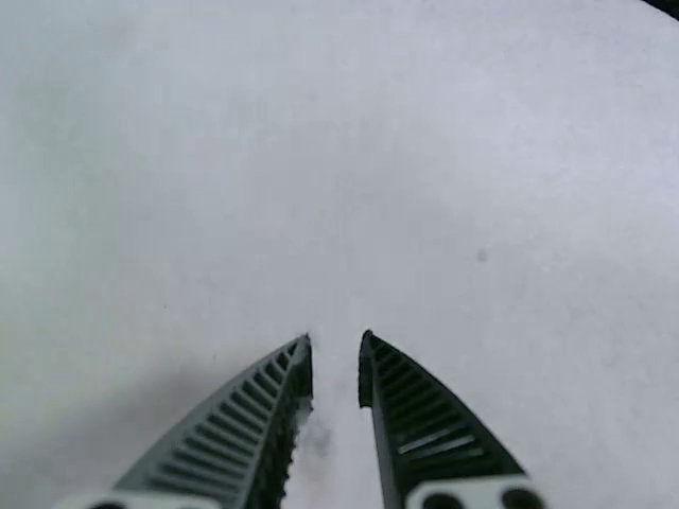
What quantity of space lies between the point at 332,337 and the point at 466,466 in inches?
3.32

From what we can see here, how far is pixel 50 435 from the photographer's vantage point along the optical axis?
137 mm

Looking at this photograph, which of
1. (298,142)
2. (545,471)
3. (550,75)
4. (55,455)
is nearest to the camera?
(55,455)

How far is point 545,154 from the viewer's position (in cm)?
20.0

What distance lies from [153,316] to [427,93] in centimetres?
13.8

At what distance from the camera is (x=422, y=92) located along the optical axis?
7.90 inches

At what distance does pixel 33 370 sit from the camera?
0.466 feet

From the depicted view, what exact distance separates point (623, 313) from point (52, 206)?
0.207 meters

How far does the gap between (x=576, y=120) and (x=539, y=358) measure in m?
0.107

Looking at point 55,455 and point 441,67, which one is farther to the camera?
point 441,67

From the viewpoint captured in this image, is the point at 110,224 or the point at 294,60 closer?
the point at 110,224

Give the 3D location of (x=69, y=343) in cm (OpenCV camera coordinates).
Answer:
(-8.2, 2.7, 14.6)

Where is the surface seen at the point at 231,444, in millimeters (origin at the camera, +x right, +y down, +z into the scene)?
(-20, 35, 88)

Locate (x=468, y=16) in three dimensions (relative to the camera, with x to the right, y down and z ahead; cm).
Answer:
(5.9, -10.8, 21.8)

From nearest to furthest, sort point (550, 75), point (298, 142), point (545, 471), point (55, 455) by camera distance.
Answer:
point (55, 455), point (545, 471), point (298, 142), point (550, 75)

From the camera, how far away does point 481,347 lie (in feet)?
0.551

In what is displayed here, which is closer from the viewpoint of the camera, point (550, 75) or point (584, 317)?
point (584, 317)

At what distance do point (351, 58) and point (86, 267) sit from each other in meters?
0.130

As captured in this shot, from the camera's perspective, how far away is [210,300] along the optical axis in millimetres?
158

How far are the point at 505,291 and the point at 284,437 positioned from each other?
108mm

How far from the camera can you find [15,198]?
0.520 ft

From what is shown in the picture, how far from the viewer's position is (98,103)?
0.175 meters

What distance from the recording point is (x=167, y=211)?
0.166m
